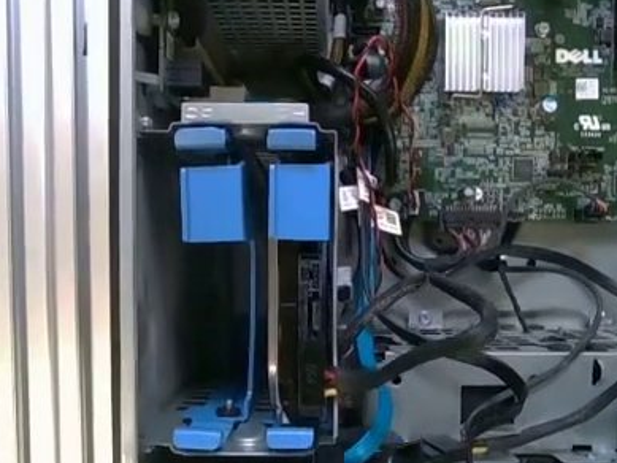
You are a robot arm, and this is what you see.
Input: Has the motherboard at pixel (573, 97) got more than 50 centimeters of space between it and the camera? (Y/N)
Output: N
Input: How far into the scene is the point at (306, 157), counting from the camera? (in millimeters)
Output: about 224 millimeters
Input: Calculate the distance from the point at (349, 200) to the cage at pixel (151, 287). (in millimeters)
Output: about 106 millimeters
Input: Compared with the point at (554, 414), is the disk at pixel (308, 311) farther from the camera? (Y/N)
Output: N
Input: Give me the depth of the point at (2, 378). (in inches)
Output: about 14.6 inches
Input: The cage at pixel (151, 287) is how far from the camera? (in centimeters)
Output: about 24.2 centimeters
